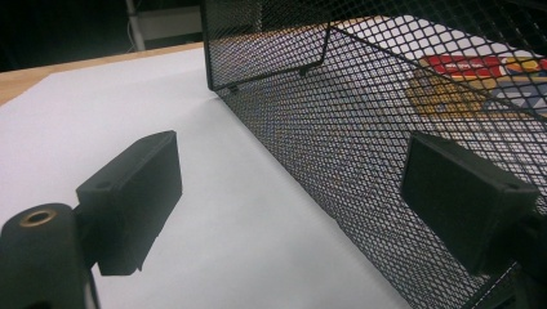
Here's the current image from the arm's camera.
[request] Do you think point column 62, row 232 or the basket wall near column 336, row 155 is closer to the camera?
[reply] Point column 62, row 232
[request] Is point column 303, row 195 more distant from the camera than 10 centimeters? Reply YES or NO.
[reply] YES
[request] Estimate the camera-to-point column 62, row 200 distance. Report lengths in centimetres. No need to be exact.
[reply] About 21 centimeters
